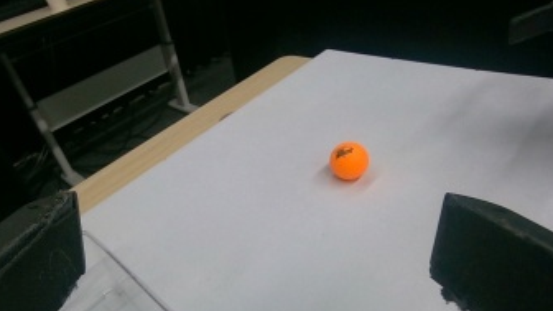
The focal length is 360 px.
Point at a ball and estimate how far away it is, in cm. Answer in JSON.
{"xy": [349, 158], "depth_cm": 37.1}
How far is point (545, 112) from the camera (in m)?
0.42
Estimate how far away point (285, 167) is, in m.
0.43
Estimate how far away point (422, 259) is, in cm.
30.7
